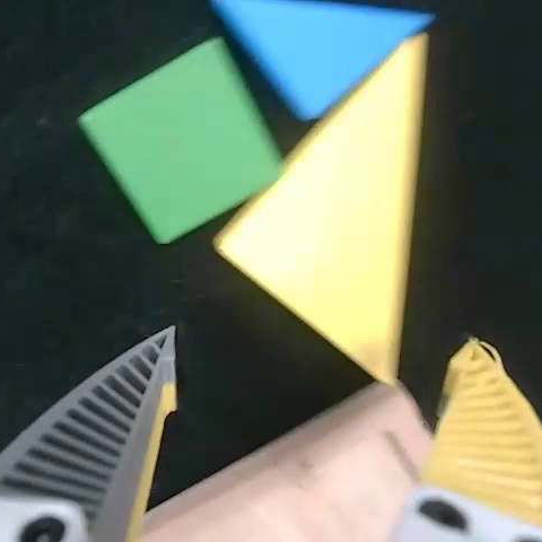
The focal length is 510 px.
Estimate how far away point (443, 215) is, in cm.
14.5
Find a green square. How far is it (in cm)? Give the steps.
Position in the image: (181, 138)
Edges: (118, 183), (254, 103)
Span in the image = sqrt((254 - 118)^2 + (183 - 103)^2) = 158 px
Physical span: about 3.9 cm
Depth = focal length * physical span / span in the image = 510 * 3.9 / 158 = 12.6 cm
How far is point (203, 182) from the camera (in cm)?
12.6
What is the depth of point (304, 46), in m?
0.123
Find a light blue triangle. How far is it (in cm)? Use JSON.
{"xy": [313, 45], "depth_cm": 12.3}
